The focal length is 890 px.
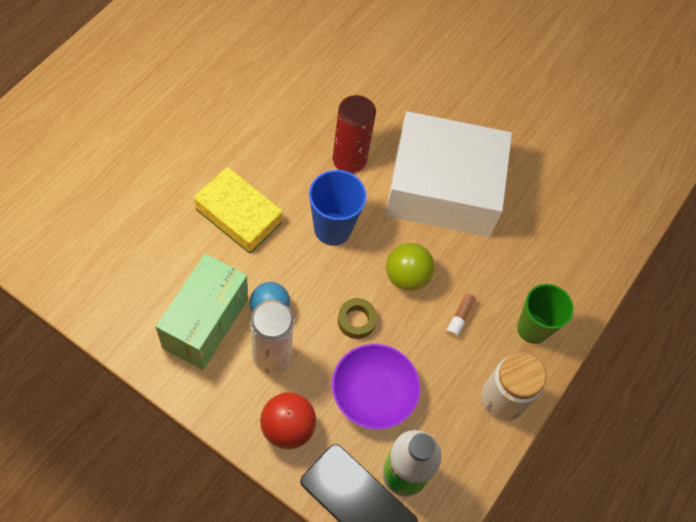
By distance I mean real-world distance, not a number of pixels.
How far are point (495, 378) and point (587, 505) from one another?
0.875 m

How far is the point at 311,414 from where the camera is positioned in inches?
44.05

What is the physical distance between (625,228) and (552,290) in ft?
0.709

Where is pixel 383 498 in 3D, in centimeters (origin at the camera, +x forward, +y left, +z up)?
(112.7, -4.5, -30.1)

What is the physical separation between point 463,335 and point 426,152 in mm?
265

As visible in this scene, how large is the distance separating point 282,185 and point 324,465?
0.424m

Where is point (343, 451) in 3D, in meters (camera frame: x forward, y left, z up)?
(1.149, 0.006, -0.247)

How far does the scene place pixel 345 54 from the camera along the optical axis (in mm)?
1439

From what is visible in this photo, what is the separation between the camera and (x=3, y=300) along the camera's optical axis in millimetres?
1946

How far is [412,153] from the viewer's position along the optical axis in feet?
4.168

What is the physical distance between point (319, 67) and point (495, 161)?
340mm

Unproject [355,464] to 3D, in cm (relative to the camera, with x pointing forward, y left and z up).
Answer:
(114.3, -0.9, -26.2)

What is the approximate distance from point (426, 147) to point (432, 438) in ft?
1.462

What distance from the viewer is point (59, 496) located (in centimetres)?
177.6

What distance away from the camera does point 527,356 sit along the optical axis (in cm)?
112.0

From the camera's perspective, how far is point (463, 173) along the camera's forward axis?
1.263 metres

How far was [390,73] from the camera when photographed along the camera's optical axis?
1430mm

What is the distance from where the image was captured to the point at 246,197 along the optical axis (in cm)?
126.6
